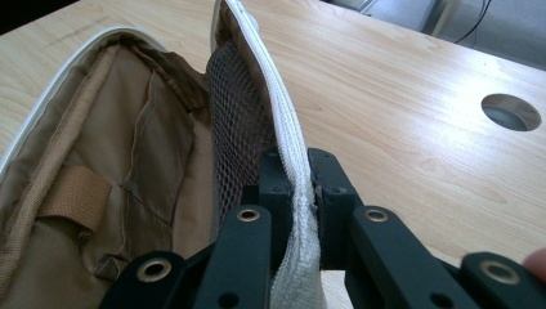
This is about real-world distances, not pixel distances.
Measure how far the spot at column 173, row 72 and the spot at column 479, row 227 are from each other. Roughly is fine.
roughly 25 centimeters

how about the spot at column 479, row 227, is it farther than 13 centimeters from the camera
yes

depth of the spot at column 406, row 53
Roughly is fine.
roughly 32 centimeters

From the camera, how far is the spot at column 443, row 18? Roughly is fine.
roughly 133 centimeters

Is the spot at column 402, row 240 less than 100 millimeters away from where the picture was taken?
yes

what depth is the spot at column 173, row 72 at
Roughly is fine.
roughly 22 centimeters

